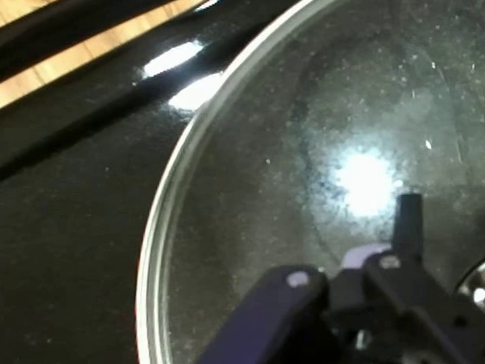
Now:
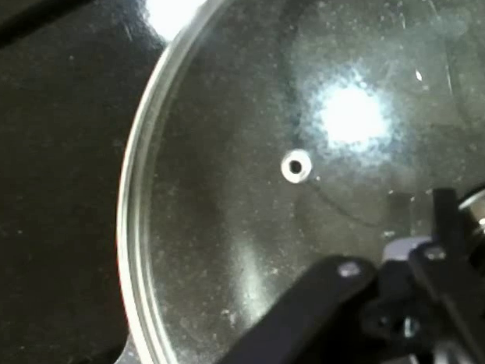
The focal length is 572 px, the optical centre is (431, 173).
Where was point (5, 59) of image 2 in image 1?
[42, 172]
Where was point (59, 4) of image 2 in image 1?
[97, 119]
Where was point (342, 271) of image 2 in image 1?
on the gripper
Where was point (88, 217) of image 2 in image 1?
[117, 325]
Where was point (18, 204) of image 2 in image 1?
[48, 313]
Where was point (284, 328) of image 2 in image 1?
on the gripper
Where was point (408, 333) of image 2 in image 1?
on the gripper
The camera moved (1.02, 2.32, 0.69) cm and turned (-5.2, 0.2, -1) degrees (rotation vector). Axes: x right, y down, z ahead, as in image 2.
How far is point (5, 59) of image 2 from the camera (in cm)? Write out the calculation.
In image 1: (42, 172)
Lens distortion: small
Corrected for the turn = (42, 172) rotated by (5.2, -0.2, 1) degrees = (38, 113)
Shift in y = 113 - 59 = 54 px
Pixels from centre = 113 - 173 = -60 px
Depth = (focal length * move down - pixels from centre * move ahead) / shift = (572 * 2.32 - (-60) * 0.69) / 54 = (1327.04 - (-41.4)) / 54 = 1368.44 / 54 = 25.3 cm
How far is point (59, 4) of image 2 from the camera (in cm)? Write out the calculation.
In image 1: (97, 119)
Lens distortion: small
Corrected for the turn = (97, 119) rotated by (5.2, -0.2, 1) degrees = (91, 60)
Shift in y = 60 - 4 = 56 px
Pixels from centre = 60 - 173 = -113 px
Depth = (focal length * move down - pixels from centre * move ahead) / shift = (572 * 2.32 - (-113) * 0.69) / 56 = (1327.04 - (-77.97)) / 56 = 1405.01 / 56 = 25.1 cm
